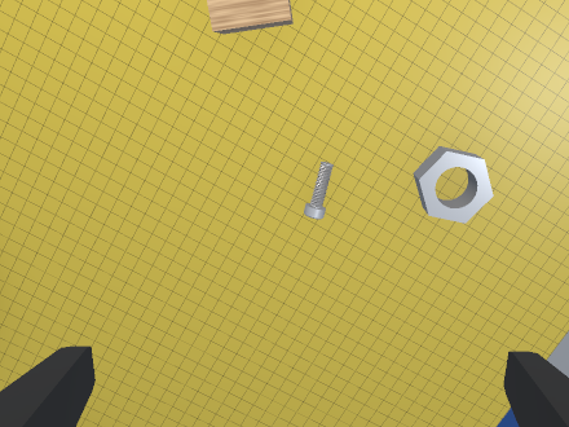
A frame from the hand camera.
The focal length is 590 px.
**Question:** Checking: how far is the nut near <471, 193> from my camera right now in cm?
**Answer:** 33.9 centimeters.

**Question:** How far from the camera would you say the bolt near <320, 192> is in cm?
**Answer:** 34.5 centimeters.

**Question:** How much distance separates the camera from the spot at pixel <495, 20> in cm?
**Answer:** 32.6 centimeters.

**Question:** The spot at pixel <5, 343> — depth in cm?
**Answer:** 39.0 centimeters.

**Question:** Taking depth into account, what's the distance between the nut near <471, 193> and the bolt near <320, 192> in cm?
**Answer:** 8.9 centimeters.

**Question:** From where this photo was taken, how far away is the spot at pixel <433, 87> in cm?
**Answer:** 33.7 centimeters.

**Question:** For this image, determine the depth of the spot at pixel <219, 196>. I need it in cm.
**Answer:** 35.9 centimeters.

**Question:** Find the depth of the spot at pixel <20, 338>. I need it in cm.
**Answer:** 38.9 centimeters.

